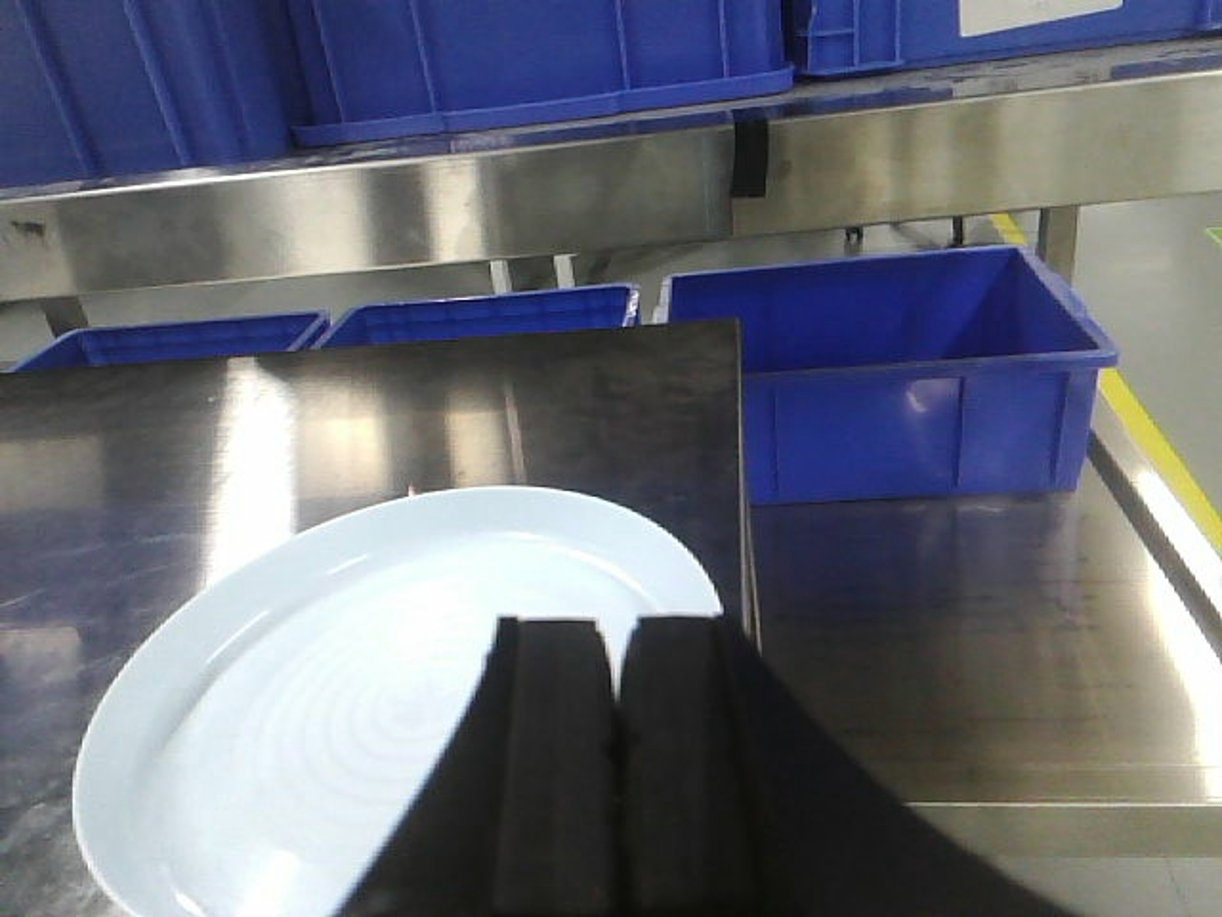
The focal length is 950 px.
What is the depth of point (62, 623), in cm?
34.6
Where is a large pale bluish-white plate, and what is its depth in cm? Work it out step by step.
Position in the image: (264, 740)
Endpoints: (99, 882), (592, 498)
Size in pixels = √((592 - 99)² + (882 - 498)²) = 625 px
Real size ≈ 17.7 cm
Distance = focal length · real size / size in pixels = 950 · 17.7 / 625 = 26.9 cm
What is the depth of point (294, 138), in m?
0.592
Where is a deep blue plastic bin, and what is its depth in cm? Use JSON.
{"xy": [930, 373], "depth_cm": 97.8}
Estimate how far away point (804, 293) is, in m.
1.198
